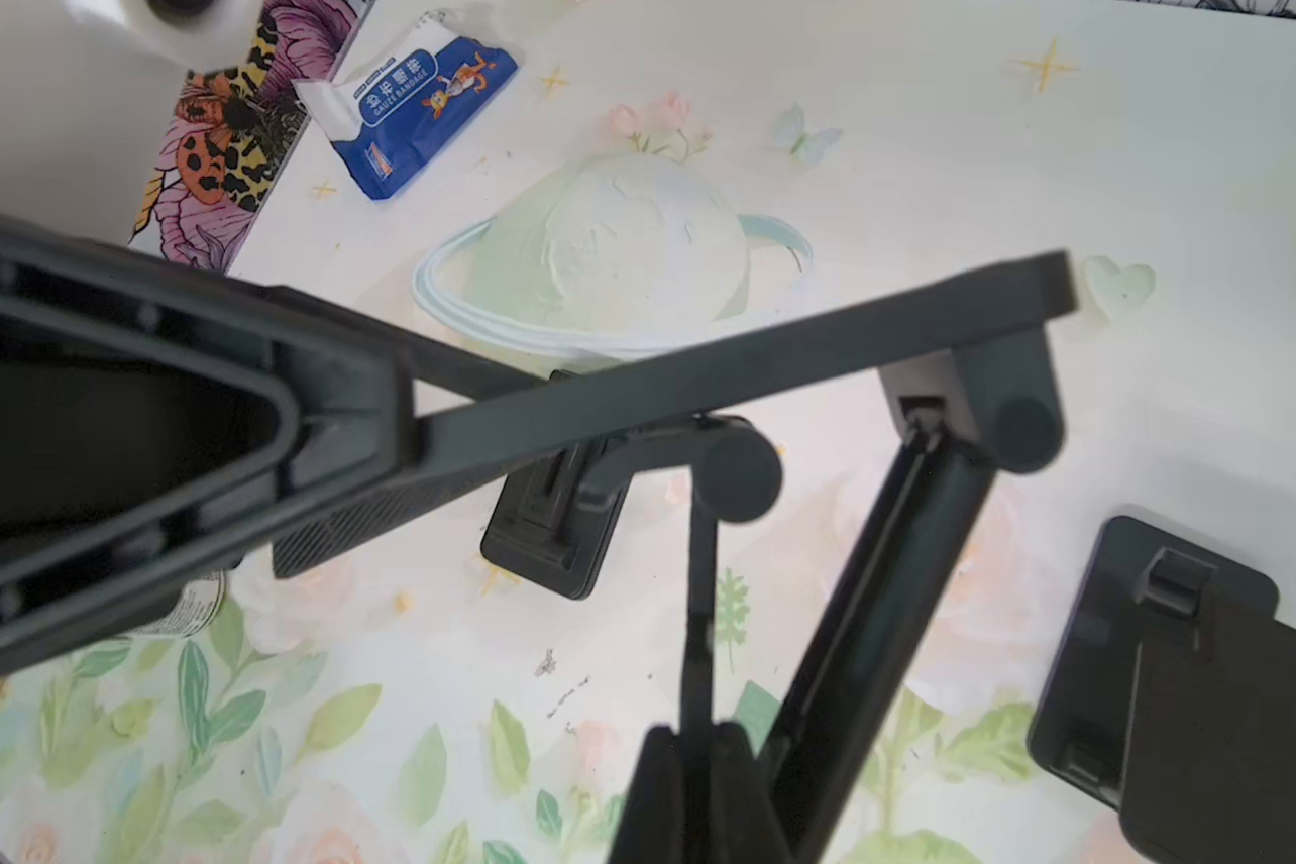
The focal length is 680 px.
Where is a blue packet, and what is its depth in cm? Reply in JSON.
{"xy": [416, 100], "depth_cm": 48.6}
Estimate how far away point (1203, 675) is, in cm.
22.5
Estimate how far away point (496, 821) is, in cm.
35.5
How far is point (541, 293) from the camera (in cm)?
44.2
